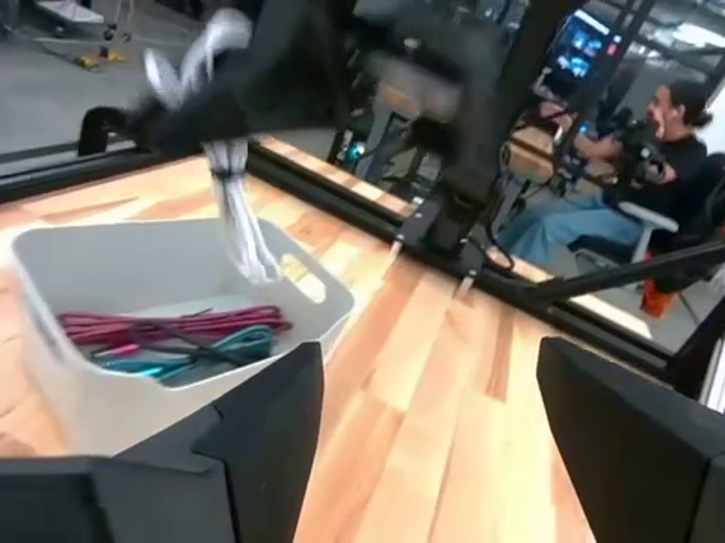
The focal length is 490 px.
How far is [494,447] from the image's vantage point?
414 millimetres

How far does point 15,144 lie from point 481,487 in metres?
2.525

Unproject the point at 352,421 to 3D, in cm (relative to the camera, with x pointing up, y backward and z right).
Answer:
(-11.7, -38.0, -0.7)

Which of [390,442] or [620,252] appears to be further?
[620,252]

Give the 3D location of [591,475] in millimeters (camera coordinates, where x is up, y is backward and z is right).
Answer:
(-36, -82, 40)

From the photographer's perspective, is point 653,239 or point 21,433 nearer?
point 21,433

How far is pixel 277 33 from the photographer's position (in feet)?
0.608

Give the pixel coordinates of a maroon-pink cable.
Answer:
(169, 323)

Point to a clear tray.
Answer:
[124, 394]

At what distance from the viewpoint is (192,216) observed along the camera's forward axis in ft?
1.813

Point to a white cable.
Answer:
(243, 227)

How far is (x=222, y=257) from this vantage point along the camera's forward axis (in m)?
0.424

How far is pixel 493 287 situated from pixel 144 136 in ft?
1.790

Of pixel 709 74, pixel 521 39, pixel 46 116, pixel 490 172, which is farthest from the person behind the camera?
pixel 709 74

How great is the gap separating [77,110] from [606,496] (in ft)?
10.441

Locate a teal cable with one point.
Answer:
(248, 343)

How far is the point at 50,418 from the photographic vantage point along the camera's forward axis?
297 mm

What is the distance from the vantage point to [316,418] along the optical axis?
9.7 centimetres

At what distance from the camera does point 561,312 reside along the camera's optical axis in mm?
653

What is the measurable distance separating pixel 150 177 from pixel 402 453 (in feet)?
1.434

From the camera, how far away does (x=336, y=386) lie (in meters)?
0.406
